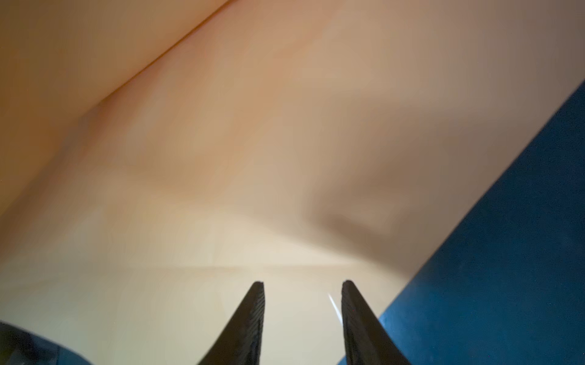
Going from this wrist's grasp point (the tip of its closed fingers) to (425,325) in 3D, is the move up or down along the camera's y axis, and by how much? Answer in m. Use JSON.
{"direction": "down", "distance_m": 0.034}

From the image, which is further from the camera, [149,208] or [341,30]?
[149,208]

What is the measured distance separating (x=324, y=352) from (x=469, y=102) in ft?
0.569

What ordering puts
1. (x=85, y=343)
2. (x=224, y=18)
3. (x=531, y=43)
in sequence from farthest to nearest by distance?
(x=85, y=343) > (x=224, y=18) > (x=531, y=43)

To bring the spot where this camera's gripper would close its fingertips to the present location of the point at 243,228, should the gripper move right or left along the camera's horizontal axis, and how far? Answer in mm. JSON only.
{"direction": "left", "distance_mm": 38}

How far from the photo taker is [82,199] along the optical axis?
199 mm

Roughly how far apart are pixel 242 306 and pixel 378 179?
0.099 metres

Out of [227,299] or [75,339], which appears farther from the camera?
[75,339]

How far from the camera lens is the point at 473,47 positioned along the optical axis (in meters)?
0.115

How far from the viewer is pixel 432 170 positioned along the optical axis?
0.399ft

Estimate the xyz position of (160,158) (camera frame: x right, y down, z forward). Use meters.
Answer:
(-0.115, -0.015, 0.173)

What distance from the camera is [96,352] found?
19.9cm

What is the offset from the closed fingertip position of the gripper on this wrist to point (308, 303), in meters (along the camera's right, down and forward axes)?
(0.010, 0.032, 0.048)

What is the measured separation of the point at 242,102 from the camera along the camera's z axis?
15.1 centimetres

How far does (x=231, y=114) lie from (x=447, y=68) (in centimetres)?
14.2

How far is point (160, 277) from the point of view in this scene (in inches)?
6.90

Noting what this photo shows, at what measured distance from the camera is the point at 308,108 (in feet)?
0.455

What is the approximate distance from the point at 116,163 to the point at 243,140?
0.431ft

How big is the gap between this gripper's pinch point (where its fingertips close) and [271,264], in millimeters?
58

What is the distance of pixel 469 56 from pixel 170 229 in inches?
9.27

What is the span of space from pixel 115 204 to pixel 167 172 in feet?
0.220

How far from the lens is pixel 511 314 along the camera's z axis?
11.3 centimetres

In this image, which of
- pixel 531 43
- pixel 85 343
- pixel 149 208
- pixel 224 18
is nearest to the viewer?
pixel 531 43

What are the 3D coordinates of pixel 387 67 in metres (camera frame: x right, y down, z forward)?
(0.056, -0.064, 0.126)

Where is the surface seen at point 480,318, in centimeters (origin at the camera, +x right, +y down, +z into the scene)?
(10.5, 7.5, 11.6)

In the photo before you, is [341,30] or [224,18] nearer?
[341,30]

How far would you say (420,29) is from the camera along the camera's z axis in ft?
0.398
